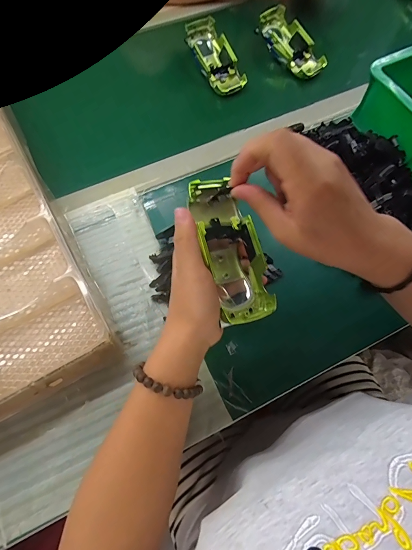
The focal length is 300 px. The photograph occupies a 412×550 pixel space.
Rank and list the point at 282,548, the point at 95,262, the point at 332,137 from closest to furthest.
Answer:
the point at 282,548 < the point at 95,262 < the point at 332,137

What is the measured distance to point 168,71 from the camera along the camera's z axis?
27.69 inches

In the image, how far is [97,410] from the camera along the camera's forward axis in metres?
0.300

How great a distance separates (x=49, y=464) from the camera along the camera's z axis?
28.1 centimetres

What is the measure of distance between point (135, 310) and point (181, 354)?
122mm

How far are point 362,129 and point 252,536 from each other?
0.493 meters

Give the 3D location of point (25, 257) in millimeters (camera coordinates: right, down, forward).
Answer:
(-217, -21, 356)

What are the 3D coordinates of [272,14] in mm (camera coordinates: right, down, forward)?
(112, -437, 499)

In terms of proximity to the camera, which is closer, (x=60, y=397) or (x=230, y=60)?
(x=60, y=397)

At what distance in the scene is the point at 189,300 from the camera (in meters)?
0.228

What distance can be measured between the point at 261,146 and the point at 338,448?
221mm

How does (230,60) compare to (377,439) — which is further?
(230,60)

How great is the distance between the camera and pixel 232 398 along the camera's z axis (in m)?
0.305

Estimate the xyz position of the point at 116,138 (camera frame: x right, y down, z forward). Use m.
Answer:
(-0.240, -0.366, 0.799)

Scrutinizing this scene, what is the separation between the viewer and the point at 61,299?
334mm

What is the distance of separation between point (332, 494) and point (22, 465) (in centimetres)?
27.4

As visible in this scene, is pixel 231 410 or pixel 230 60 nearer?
pixel 231 410

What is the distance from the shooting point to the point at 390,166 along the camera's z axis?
351mm

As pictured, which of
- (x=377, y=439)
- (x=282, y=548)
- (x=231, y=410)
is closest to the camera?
(x=282, y=548)

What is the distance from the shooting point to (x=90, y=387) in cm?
30.8

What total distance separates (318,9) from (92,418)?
2.700 ft

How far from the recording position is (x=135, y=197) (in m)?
0.396

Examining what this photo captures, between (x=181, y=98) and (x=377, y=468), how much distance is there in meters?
0.797
